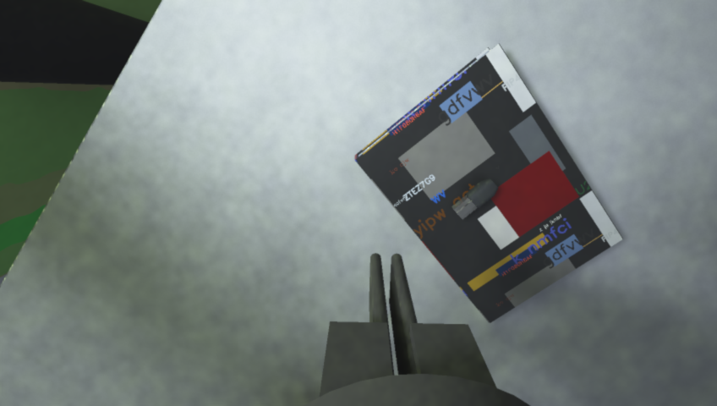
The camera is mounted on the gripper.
The camera sees point (672, 267) at a depth of 33.2 centimeters.
From where the picture was taken, the plug at (475, 198) is about 27.3 centimeters away.
The book at (527, 173) appears at a camera distance of 28.1 centimeters.
From the camera's viewpoint, the farther of point (674, 88) and point (637, 300) is point (637, 300).
Measured in 3D, the distance from the plug at (475, 198) to point (639, 39) is 17.8 centimeters.
